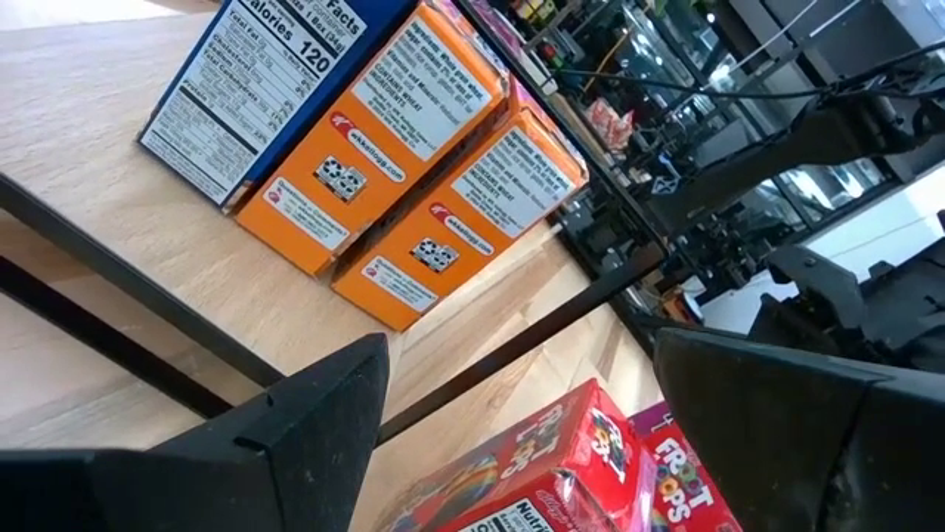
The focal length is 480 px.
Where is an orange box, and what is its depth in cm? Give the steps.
Location: (428, 89)
Edges: (333, 104), (419, 178)
Span in pixels = sqrt((419 - 333)**2 + (178 - 104)**2) = 113 px
Actual span ~ 3.9 cm
Depth = focal length * actual span / span in pixels = 480 * 3.9 / 113 = 16.6 cm
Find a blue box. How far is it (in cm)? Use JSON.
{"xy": [284, 50], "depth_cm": 15.7}
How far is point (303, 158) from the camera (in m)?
0.181
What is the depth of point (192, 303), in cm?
16.9
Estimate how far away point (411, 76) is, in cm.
15.8
